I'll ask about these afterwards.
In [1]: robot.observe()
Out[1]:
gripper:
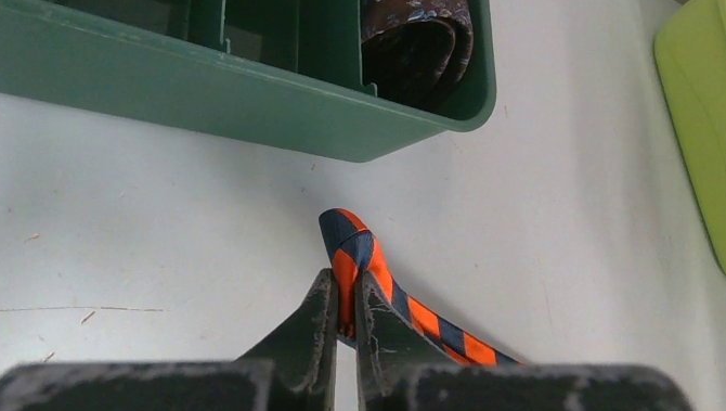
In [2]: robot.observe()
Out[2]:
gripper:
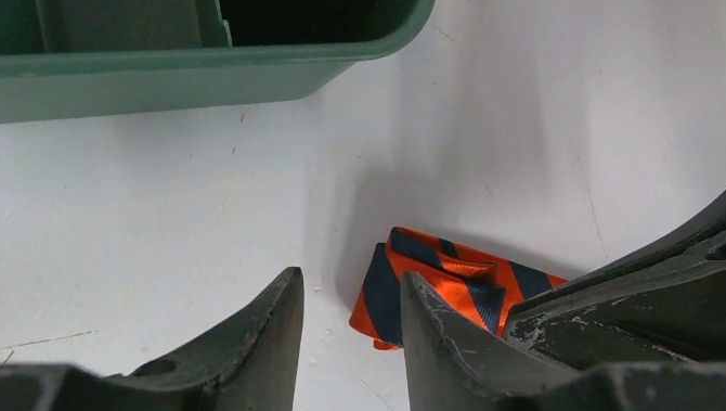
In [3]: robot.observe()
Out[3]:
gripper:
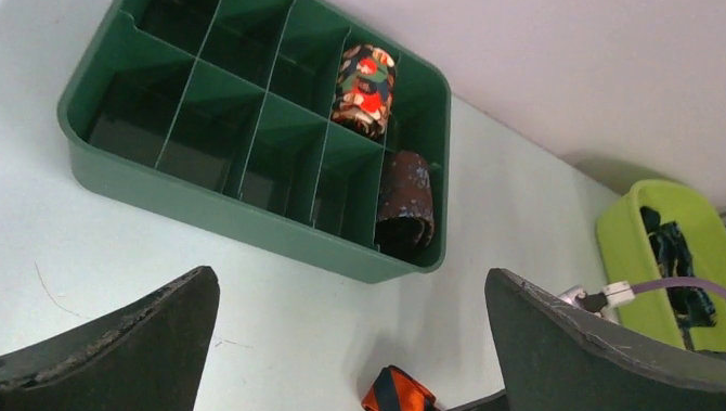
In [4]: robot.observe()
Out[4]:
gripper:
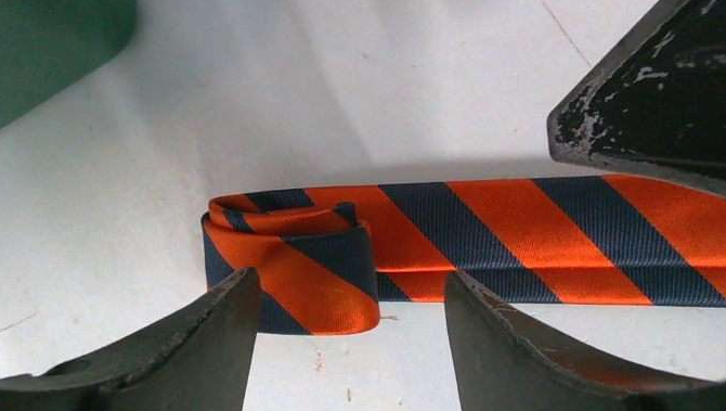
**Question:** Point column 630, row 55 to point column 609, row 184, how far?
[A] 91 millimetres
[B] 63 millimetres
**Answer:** A

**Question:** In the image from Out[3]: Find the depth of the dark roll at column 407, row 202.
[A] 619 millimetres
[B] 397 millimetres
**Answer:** B

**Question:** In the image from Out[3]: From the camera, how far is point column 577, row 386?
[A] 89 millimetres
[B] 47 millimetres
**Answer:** A

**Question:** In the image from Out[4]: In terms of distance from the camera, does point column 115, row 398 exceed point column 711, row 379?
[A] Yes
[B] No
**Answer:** B

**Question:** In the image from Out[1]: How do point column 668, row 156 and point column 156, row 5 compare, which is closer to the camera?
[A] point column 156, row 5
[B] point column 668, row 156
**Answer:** A

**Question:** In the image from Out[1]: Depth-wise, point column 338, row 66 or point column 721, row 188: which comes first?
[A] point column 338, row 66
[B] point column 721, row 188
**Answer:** A

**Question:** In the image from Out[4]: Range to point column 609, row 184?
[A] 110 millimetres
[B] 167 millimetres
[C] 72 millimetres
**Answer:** B

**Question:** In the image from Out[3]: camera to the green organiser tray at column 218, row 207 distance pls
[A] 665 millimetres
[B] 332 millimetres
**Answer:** B

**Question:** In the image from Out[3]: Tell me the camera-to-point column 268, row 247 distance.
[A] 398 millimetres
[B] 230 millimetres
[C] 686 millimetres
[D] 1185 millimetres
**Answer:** A

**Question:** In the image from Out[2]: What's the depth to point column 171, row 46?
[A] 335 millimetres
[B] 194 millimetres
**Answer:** B

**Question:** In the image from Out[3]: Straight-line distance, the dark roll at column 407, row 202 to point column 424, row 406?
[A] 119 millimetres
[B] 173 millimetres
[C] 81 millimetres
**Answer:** B

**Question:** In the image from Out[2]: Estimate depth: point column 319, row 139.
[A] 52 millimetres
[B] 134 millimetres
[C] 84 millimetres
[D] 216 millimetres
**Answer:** D

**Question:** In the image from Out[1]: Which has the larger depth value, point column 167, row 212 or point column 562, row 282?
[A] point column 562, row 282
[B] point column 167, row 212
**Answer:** A

